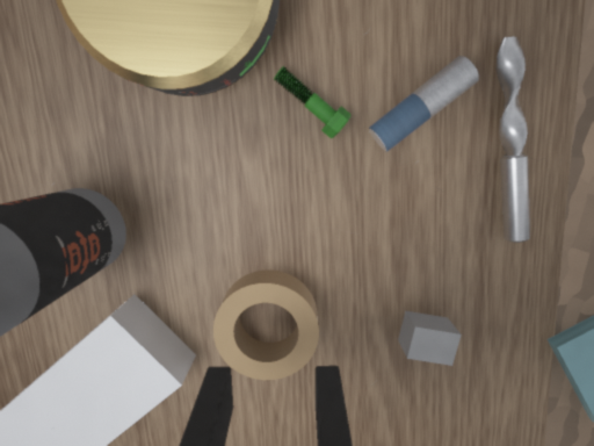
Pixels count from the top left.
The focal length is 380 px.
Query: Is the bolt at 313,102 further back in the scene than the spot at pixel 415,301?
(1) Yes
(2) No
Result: 2
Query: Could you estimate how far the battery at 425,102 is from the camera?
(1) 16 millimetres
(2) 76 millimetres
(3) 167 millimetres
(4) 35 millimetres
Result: 3
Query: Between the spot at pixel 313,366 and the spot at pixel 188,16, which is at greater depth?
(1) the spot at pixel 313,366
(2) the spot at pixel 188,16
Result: 1
